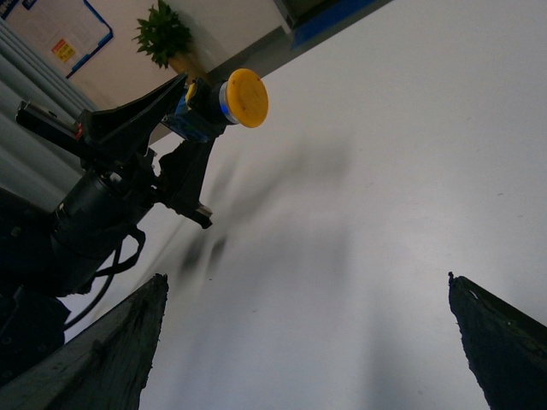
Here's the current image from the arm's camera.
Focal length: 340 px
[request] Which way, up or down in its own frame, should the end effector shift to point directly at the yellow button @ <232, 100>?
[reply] up
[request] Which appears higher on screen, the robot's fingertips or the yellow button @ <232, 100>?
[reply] the yellow button @ <232, 100>
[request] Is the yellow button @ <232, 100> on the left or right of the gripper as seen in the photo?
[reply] left
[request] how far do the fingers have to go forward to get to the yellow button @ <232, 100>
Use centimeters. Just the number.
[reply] 14
